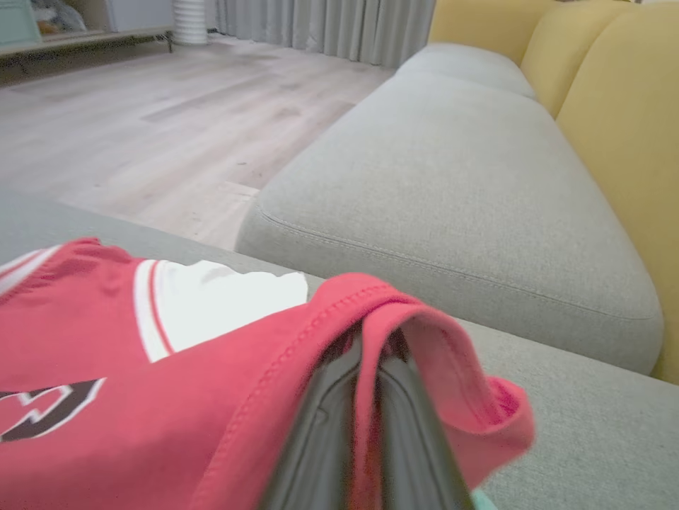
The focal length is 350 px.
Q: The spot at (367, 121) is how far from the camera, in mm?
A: 704
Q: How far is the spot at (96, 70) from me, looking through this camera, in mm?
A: 2052
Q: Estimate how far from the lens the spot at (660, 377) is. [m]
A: 0.387
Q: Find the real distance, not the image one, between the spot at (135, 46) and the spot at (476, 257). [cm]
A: 312.1
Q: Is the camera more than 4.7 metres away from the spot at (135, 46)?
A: no
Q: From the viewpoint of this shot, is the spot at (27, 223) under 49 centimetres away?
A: yes
